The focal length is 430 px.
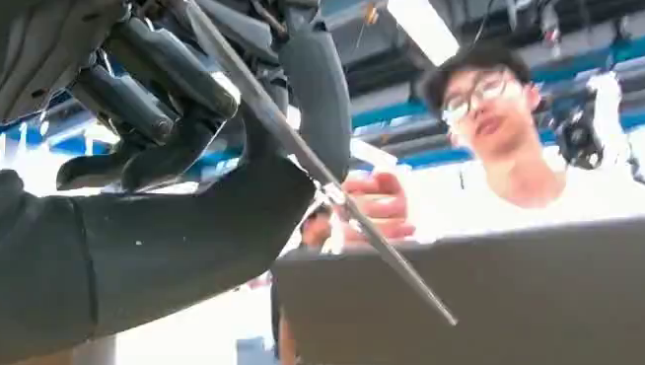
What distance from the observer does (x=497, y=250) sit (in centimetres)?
23.1

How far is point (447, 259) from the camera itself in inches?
9.63

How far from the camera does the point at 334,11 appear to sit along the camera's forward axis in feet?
8.472

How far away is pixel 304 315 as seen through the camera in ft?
0.991

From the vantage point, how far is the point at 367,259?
26.8cm

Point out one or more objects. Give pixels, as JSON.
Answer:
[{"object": "card", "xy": [292, 140]}]

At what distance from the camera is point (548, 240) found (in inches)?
8.61

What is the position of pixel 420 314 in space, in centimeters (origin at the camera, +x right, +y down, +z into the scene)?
(5.8, 7.9, 26.0)

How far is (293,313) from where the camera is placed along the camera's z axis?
0.306 meters

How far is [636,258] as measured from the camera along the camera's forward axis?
0.204 meters

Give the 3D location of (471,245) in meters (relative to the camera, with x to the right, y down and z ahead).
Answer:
(0.080, 0.034, 0.236)
